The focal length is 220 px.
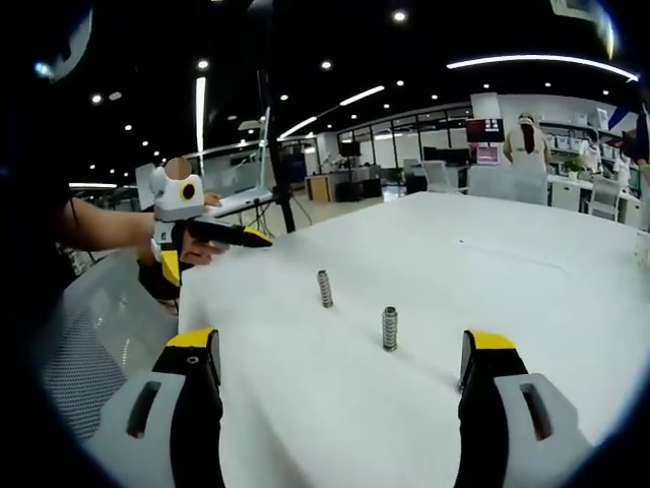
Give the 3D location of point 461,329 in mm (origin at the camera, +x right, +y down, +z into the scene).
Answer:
(157, 111, 213)

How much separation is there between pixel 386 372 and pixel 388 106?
6.545 meters

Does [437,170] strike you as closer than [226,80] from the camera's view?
Yes

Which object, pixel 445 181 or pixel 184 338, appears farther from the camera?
pixel 445 181

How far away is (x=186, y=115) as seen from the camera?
3.141 m

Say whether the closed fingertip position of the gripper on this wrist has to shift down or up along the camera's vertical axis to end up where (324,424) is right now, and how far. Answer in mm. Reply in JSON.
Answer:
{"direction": "down", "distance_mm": 102}

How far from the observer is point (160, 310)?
284 mm

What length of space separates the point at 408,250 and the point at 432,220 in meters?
0.252

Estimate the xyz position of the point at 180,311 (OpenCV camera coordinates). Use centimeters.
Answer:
(-30.3, 14.3, 32.9)

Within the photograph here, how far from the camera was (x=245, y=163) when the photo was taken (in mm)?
5107

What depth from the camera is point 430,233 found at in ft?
1.744

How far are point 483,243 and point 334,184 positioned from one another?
5.143m

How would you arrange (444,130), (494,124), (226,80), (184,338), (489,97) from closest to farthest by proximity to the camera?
1. (184,338)
2. (494,124)
3. (226,80)
4. (489,97)
5. (444,130)

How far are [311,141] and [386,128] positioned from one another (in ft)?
7.194

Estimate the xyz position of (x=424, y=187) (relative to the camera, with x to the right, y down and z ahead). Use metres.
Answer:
(2.033, -1.158, 4.460)

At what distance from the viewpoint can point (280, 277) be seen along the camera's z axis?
431 millimetres

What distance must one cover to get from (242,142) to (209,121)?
1.333 m

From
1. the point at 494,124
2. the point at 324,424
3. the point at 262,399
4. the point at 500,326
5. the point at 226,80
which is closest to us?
the point at 324,424

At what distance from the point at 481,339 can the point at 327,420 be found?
0.476 ft

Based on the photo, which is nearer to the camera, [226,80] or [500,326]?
[500,326]

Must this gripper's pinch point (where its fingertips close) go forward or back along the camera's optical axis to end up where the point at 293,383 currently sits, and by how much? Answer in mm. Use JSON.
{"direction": "forward", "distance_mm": 61}

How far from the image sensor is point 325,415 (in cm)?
14.7

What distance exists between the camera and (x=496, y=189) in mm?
828

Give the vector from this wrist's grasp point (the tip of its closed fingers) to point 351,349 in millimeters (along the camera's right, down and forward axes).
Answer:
(17, 66, 101)

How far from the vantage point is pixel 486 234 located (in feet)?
1.507

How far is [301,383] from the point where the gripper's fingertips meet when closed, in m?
0.114

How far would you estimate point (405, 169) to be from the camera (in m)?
5.086
